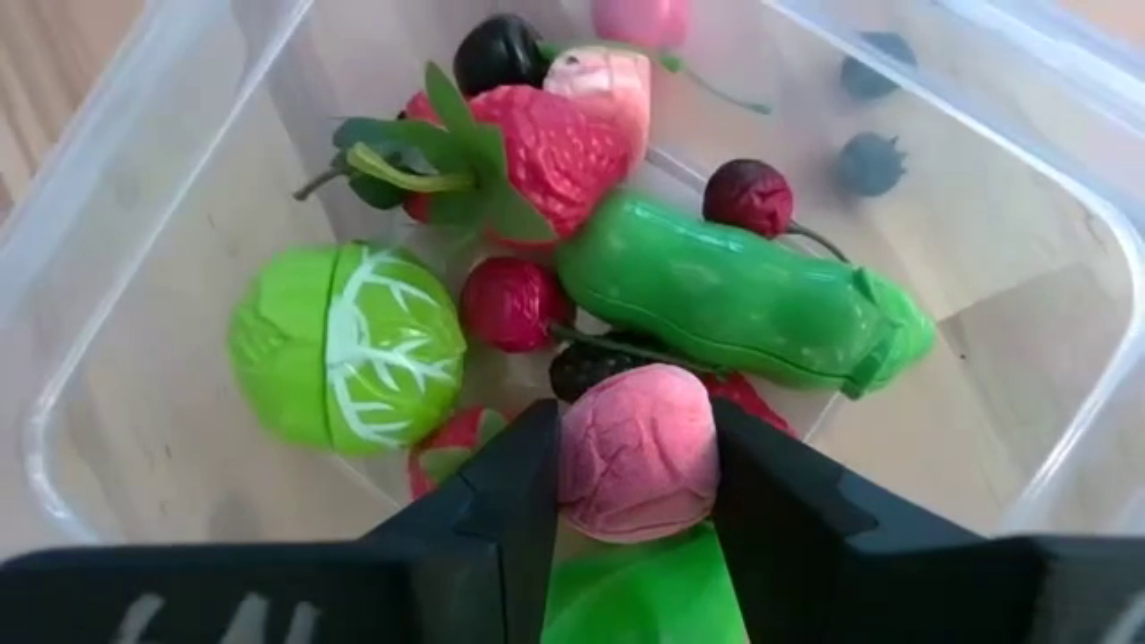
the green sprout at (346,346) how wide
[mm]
Side to side, the width of the green sprout at (346,346) is about 48mm.
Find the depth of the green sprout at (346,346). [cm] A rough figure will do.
The camera sees the green sprout at (346,346) at a depth of 12cm.
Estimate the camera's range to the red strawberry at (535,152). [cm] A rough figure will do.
Seen from the camera, the red strawberry at (535,152) lies at a depth of 11cm.
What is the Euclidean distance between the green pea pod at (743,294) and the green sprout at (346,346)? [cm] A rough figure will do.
The green sprout at (346,346) lies at a distance from the green pea pod at (743,294) of about 8cm.
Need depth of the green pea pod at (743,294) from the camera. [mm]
The green pea pod at (743,294) is at a depth of 113mm.
